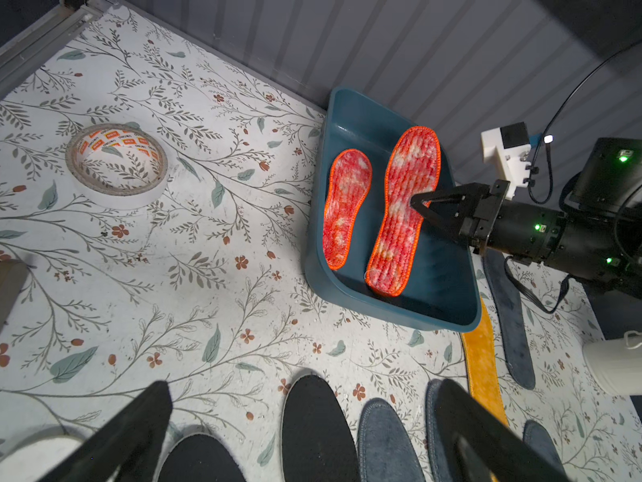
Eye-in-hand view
Would moving the tape roll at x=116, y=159 leftward in the camera view bring it horizontally closer to the red-orange insole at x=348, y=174?
Options: yes | no
Answer: no
A crop window is centered on the tape roll. To re-center it on the red-orange insole, which way should it slide, left or right?
Options: left | right
Answer: right
